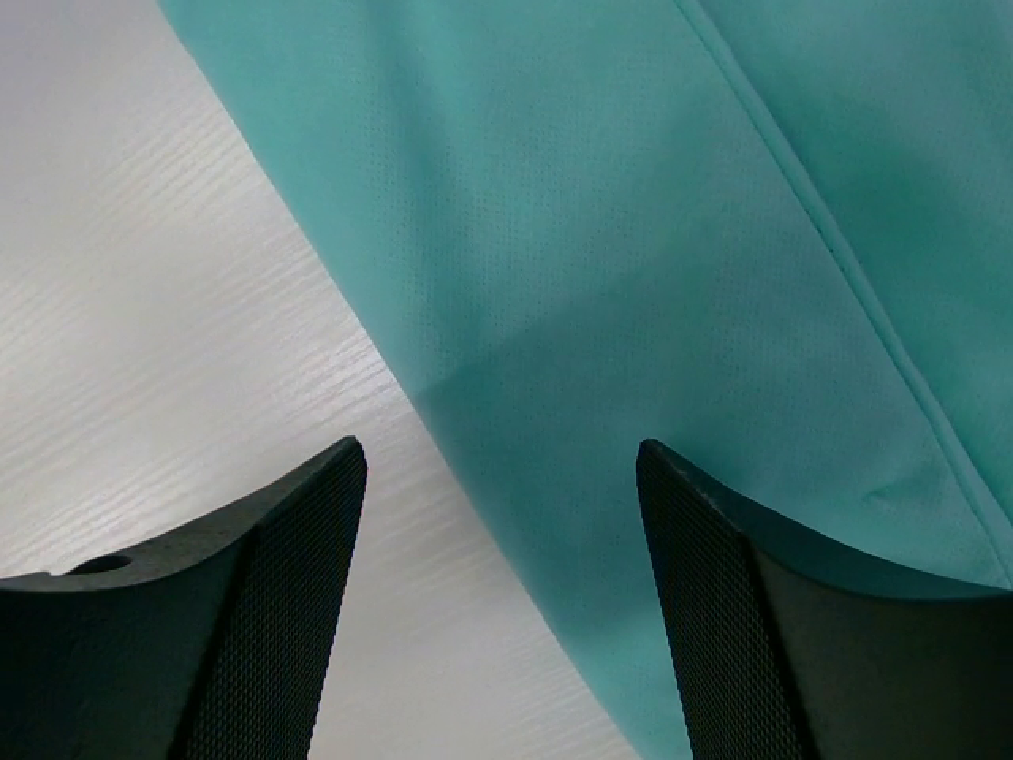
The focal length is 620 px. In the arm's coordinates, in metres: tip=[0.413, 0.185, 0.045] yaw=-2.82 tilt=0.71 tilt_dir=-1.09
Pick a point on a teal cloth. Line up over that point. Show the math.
Teal cloth: at (708, 228)
Where the gripper would land: (510, 427)
Gap right in the image ≈ 0.051 m
Gap up in the image ≈ 0.055 m
Image right, in the arm's axes = (cos(yaw), sin(yaw)) = (cos(-2.82), sin(-2.82)) = (-0.949, -0.316)
Image up, in the arm's axes = (-sin(yaw), cos(yaw)) = (0.316, -0.949)
Move = gap right * image right + gap up * image up = 0.051 * (-0.949, -0.316) + 0.055 * (0.316, -0.949) = (-0.031, -0.068) m
Target = tip + move = (0.413, 0.185) + (-0.031, -0.068) = (0.382, 0.117) m
Length of the move = sqrt((-0.031)^2 + (-0.068)^2) = 0.075 m
Lined up already (within 0.02 m)? 0.075 >= 0.02, so no
